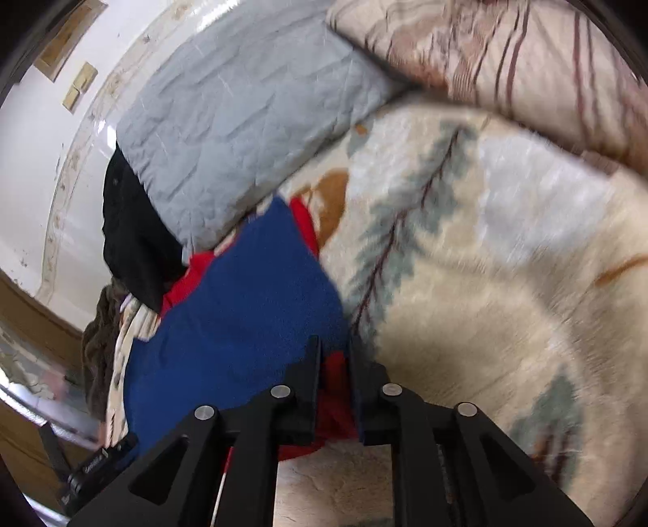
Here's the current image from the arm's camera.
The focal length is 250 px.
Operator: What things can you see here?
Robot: I can see a blue and red cloth, a patterned cream blanket, a grey quilted pillow or cushion, a striped pinkish-beige fabric, some dark cloth and a black gripper.
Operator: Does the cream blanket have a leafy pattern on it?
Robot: Yes, it does.
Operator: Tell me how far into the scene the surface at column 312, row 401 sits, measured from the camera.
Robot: About 7.3 centimeters.
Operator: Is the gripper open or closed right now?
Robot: The gripper's two fingers are nearly together, with just a narrow gap between the tips.
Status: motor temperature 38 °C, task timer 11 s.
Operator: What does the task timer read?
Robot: The task timer reads 11 s.
